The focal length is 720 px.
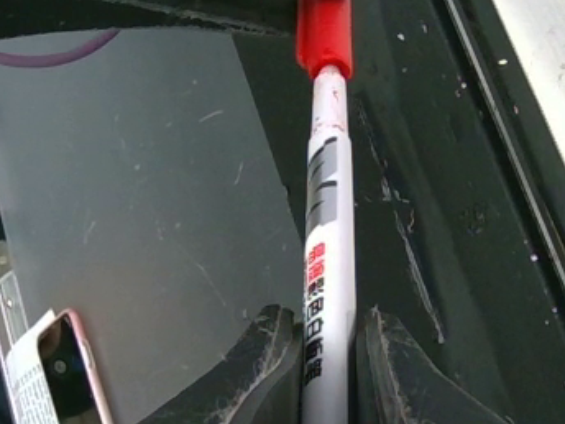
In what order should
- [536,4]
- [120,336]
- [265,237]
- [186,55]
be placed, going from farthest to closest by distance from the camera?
[120,336] → [186,55] → [265,237] → [536,4]

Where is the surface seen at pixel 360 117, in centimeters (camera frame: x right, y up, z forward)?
(4.2, 5.0, 37.8)

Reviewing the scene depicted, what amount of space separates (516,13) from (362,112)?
0.10 meters

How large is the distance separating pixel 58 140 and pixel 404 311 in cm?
37.6

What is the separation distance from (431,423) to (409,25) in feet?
0.98

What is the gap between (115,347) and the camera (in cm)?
56.6

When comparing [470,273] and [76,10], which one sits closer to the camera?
[76,10]

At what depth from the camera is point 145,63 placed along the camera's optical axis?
52.1 cm

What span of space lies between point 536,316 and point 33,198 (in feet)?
1.59

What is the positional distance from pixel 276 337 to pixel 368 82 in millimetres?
273

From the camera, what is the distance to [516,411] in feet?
1.03

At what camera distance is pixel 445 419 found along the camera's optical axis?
0.08 m

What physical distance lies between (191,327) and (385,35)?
24.2 centimetres

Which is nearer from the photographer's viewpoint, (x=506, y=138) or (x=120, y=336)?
(x=506, y=138)

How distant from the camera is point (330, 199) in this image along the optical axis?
0.15 metres

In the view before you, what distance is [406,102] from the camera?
35.8cm

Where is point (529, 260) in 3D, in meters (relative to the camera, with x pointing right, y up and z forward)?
(0.111, -0.022, 0.312)

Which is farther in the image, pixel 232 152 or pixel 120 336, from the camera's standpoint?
pixel 120 336

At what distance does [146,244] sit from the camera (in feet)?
1.74

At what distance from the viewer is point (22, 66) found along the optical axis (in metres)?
0.66

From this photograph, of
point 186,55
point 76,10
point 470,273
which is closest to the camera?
point 76,10

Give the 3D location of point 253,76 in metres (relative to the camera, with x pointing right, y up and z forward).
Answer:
(-0.016, 0.081, 0.436)

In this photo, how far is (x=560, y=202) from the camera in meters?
0.30
